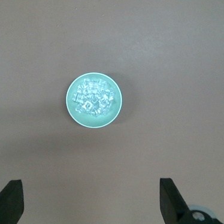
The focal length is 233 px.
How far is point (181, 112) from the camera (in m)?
0.615
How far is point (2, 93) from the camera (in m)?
0.610
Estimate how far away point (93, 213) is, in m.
0.654
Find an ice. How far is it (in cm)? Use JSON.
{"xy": [93, 99], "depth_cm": 59.4}
